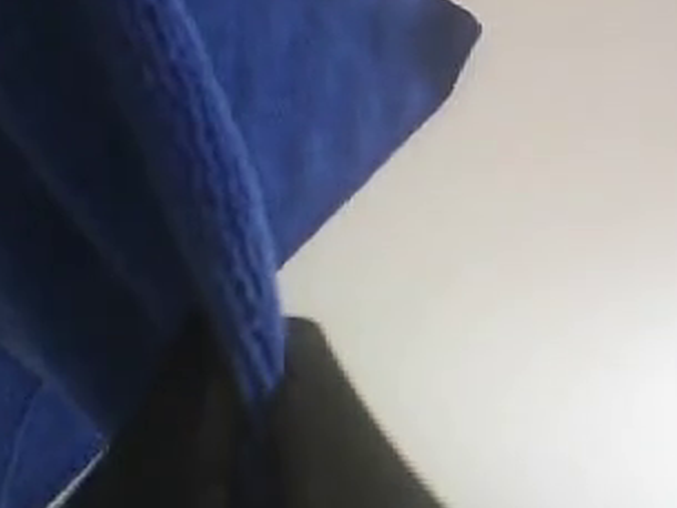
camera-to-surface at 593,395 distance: 0.47 metres.
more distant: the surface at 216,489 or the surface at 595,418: The surface at 595,418.
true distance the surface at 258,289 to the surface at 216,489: 0.03 metres.
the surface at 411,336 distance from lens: 0.44 metres.
